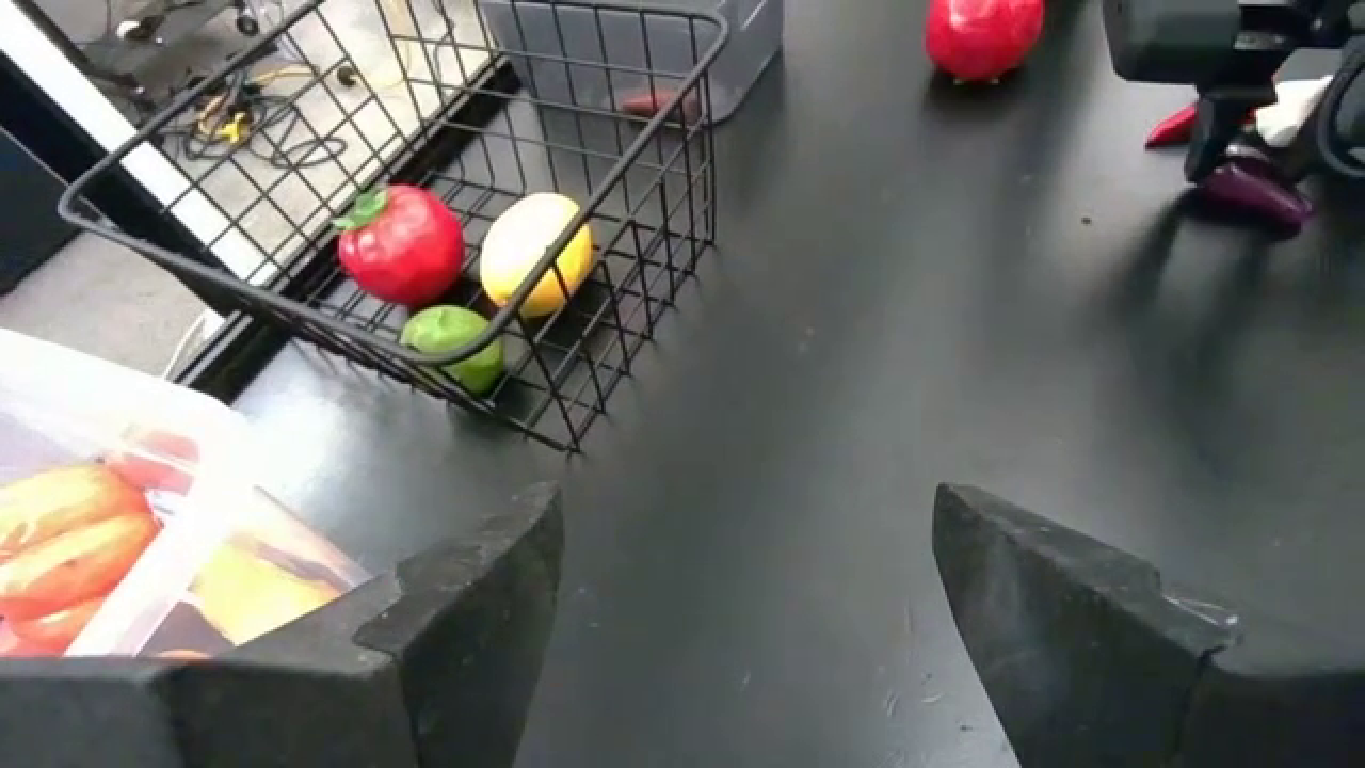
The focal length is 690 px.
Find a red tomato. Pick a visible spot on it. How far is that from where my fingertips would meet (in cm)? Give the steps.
Where the fingertips would meet: pixel (752, 510), depth ≈ 11.0 cm
Red tomato: pixel (399, 244), depth ≈ 38.6 cm
Forward = object depth - fingertip depth = 38.6 - 11.0 = 27.6 cm
Right of the fingertips ≈ -17.2 cm
Down from the fingertips ≈ -10.1 cm
Total distance = sqrt(forward^2 + right^2 + down^2) = sqrt(27.6^2 + (-17.2)^2 + (-10.1)^2) = 34.1 cm
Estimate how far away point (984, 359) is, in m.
0.339
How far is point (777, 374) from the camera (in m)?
0.357
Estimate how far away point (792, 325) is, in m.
0.373
